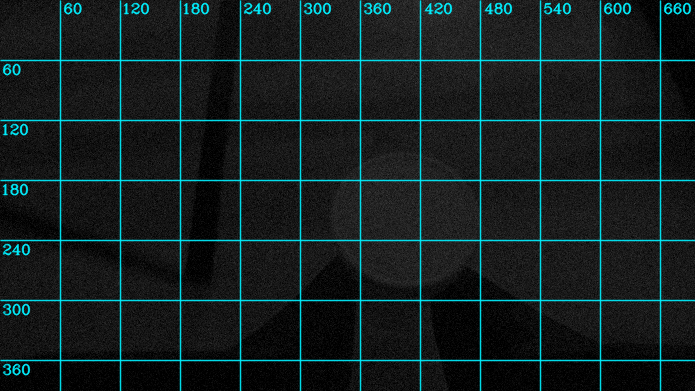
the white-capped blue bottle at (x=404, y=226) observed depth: 7 centimetres
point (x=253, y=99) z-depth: 19 centimetres
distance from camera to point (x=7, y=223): 18 centimetres
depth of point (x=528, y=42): 18 centimetres
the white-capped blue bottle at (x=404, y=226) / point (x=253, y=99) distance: 14 centimetres
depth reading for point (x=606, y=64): 17 centimetres
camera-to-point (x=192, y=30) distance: 21 centimetres
